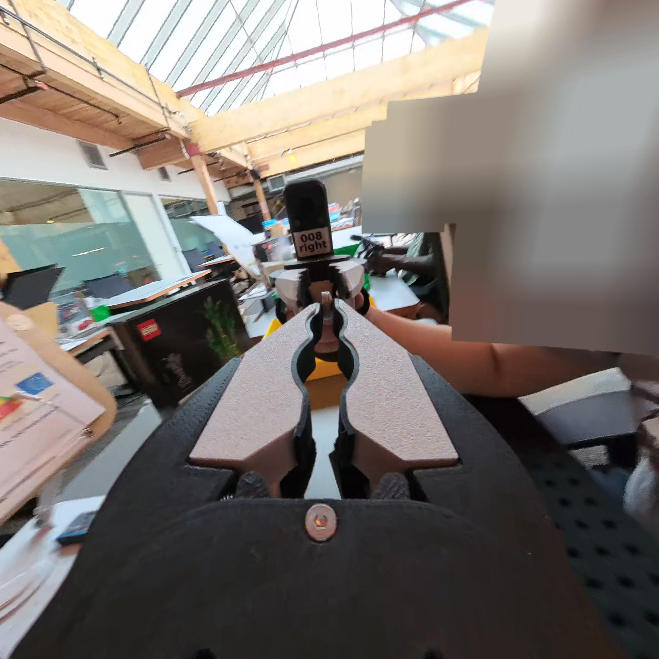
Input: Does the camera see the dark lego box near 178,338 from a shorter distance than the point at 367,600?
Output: no
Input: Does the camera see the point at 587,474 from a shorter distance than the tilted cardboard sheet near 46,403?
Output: yes
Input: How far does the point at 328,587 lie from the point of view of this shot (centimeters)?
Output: 4.3 centimeters
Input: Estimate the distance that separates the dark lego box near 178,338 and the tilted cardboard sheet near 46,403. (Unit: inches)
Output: 6.7 inches
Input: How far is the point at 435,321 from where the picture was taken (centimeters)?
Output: 85.8 centimeters
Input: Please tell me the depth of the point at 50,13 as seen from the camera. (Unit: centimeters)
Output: 321.6 centimeters
